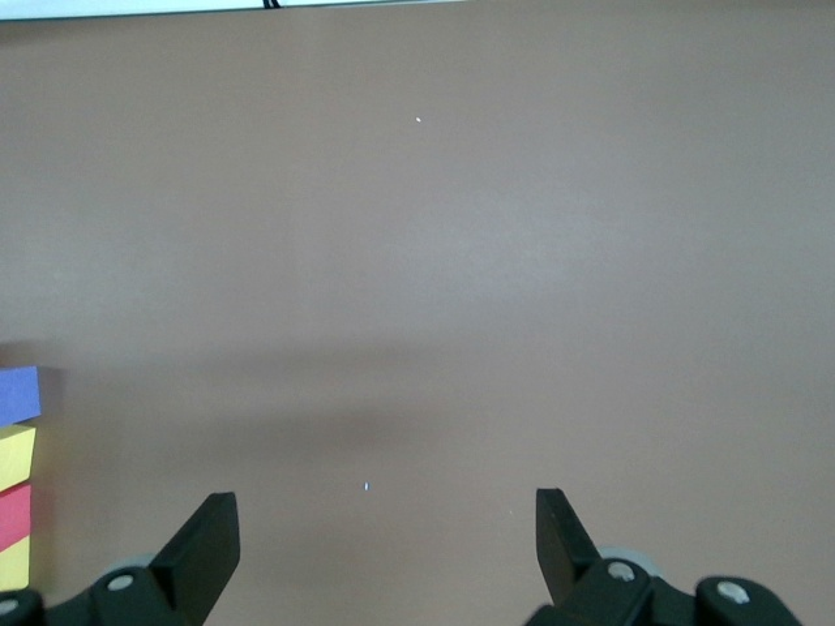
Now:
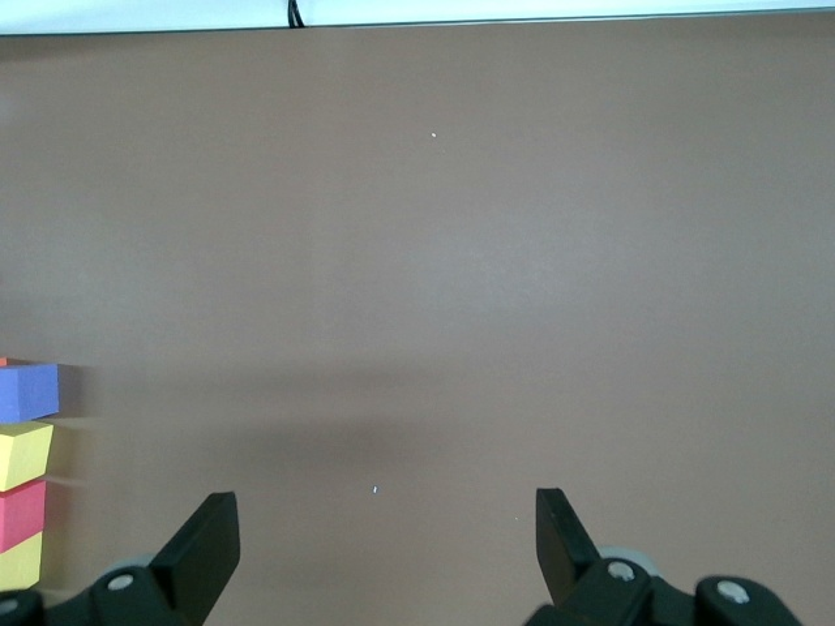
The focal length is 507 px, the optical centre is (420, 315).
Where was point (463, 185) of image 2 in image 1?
[450, 172]
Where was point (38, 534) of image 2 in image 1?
[25, 539]
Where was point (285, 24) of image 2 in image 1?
[259, 5]
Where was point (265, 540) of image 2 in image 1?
[257, 539]
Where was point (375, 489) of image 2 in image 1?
[366, 486]
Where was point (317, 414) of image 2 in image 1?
[306, 411]
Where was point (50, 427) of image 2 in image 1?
[32, 430]
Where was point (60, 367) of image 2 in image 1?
[40, 369]
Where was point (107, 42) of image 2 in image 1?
[72, 27]
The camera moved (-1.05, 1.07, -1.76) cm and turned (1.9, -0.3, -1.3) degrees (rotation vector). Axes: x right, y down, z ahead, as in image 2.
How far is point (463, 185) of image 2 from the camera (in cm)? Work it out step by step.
Same point in image 1: (450, 172)
Lens distortion: small
With the camera's turn undone = (450, 172) rotated by (-1.9, 0.3, 1.3) degrees = (455, 191)
Shift in x = 455 - 463 = -8 px, too small to triangulate
Depth ~ 59.9 cm
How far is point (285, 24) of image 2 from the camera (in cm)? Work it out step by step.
Same point in image 1: (259, 5)
Lens distortion: small
With the camera's turn undone = (259, 5) rotated by (-1.9, 0.3, 1.3) degrees = (272, 25)
Shift in x = 272 - 285 = -13 px
Pixels from centre = 272 - 420 = -148 px
Depth = (focal length * move right - pixels from centre * move ahead) / shift = (507 * (-1.05) - (-148) * (-1.76)) / (-13) = (-532.35 - 260.48) / (-13) = -792.83 / (-13) = 61.0 cm
